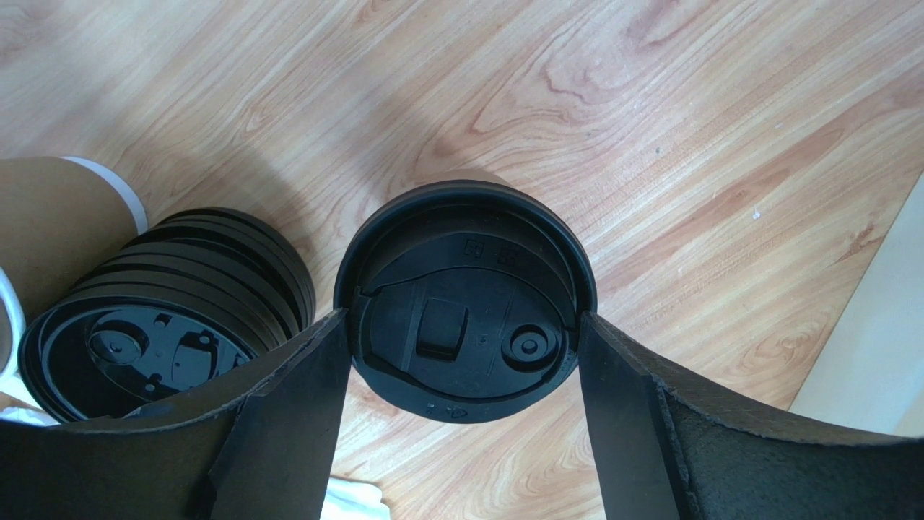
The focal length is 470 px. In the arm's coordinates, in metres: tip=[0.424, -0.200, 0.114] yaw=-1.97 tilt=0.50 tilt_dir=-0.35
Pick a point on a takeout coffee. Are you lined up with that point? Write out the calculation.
Takeout coffee: at (466, 314)
Spot straight below the gripper: (466, 324)
Error right in the image ≈ 0.000 m
Error up in the image ≈ 0.004 m
Image right, in the arm's axes = (cos(yaw), sin(yaw)) = (cos(-1.97), sin(-1.97)) = (-0.389, -0.921)
Image up, in the arm's axes = (-sin(yaw), cos(yaw)) = (0.921, -0.389)
Move = error right * image right + error up * image up = 0.000 * (-0.389, -0.921) + 0.004 * (0.921, -0.389) = (0.004, -0.002) m
Goal = tip + move = (0.424, -0.200) + (0.004, -0.002) = (0.428, -0.202) m
Distance to move = sqrt(0.004^2 + (-0.002)^2) = 0.004 m
Lined up (within 0.02 m)? 0.004 < 0.02, so yes
